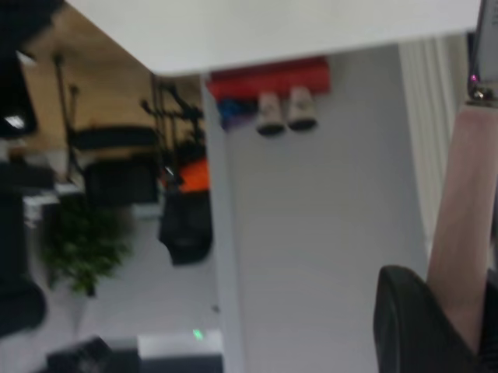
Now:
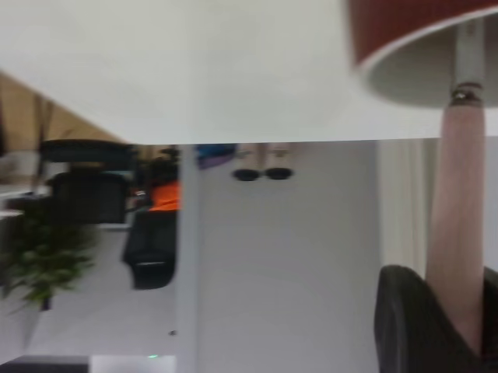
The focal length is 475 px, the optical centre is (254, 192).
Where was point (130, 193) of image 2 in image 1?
[159, 174]
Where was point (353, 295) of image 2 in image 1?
[389, 238]
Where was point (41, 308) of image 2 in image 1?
[86, 297]
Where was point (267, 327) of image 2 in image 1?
[306, 277]
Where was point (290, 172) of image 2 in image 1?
[314, 122]
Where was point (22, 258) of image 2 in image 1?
[63, 251]
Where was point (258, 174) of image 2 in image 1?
[283, 127]
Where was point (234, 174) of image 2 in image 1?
[259, 130]
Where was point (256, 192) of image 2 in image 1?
[282, 147]
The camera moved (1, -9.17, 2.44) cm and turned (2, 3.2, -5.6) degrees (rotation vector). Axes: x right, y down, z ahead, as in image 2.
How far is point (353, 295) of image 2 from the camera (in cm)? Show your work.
In image 1: (389, 238)
Lens distortion: small
With the camera's turn undone = (389, 238) rotated by (-2, -3.2, 5.6) degrees = (355, 266)
Shift in y = 266 - 295 = -29 px
Pixels from centre = 266 - 192 = 74 px
Depth = (focal length * move down - pixels from centre * move ahead) / shift = (475 * (-9.17) - 74 * 2.44) / (-29) = (-4355.75 - 180.56) / (-29) = -4536.31 / (-29) = 156.4 cm
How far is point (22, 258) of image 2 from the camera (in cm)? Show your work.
In image 1: (63, 251)
Lens distortion: small
With the camera's turn undone = (63, 251) rotated by (-2, -3.2, 5.6) degrees = (25, 249)
Shift in y = 249 - 258 = -9 px, too small to triangulate
Estimated depth ≈ 492.8 cm
